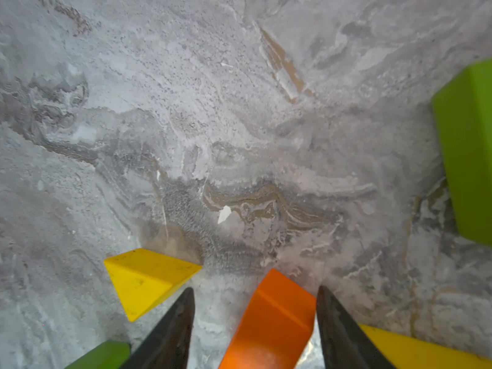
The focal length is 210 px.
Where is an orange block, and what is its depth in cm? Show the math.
Position in the image: (274, 332)
Edges: (242, 317), (304, 346)
Size in pixels = sqrt((304 - 242)**2 + (346 - 317)**2) = 68 px
Physical size ~ 2.8 cm
Depth = focal length * physical size / size in pixels = 210 * 2.8 / 68 = 8.6 cm
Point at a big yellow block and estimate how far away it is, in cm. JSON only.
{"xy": [147, 274], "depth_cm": 12.0}
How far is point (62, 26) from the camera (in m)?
0.21
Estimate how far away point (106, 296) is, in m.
0.17
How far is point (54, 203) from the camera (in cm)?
20.4
